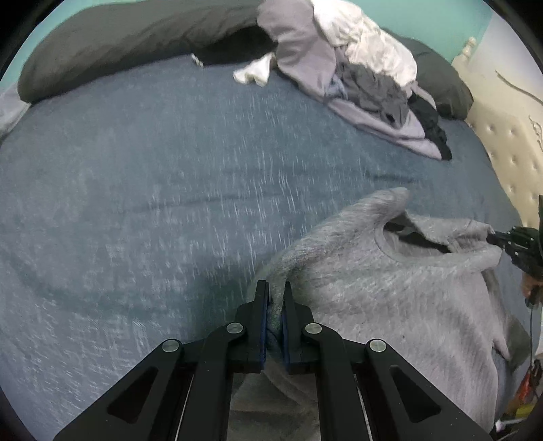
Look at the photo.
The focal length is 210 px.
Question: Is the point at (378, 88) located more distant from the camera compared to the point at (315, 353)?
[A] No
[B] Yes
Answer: [B] Yes

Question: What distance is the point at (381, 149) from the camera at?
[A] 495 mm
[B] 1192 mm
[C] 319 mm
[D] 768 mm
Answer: [C] 319 mm

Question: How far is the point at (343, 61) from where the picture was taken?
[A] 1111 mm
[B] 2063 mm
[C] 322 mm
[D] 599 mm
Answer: [C] 322 mm

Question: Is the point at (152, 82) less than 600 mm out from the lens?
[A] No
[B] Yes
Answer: [B] Yes

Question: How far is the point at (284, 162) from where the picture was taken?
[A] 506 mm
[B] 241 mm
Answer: [B] 241 mm

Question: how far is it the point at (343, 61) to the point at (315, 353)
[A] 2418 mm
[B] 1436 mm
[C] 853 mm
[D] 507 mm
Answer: [D] 507 mm

